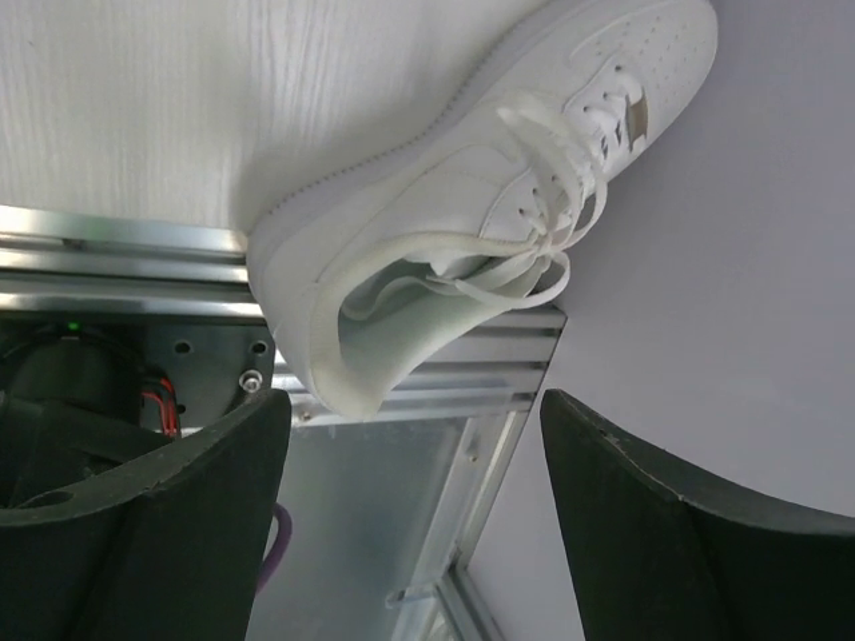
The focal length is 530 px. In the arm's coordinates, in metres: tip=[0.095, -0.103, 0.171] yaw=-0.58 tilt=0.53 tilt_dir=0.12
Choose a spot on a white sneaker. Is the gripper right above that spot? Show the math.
White sneaker: pixel (429, 239)
Where the gripper would land: (343, 292)
Error right in the picture ≈ 0.033 m
Error up in the picture ≈ 0.019 m
Picture right, in the arm's axes = (cos(yaw), sin(yaw)) = (cos(-0.58), sin(-0.58)) = (0.836, -0.548)
Picture up, in the arm's axes = (-sin(yaw), cos(yaw)) = (0.548, 0.836)
Move = error right × picture right + error up × picture up = 0.033 × (0.836, -0.548) + 0.019 × (0.548, 0.836) = (0.038, -0.002) m
Goal = tip + move = (0.095, -0.103) + (0.038, -0.002) = (0.133, -0.105) m
Length of the move = √(0.038² + (-0.002)²) = 0.038 m
Lined up (within 0.02 m)? 0.038 ≥ 0.02, so no
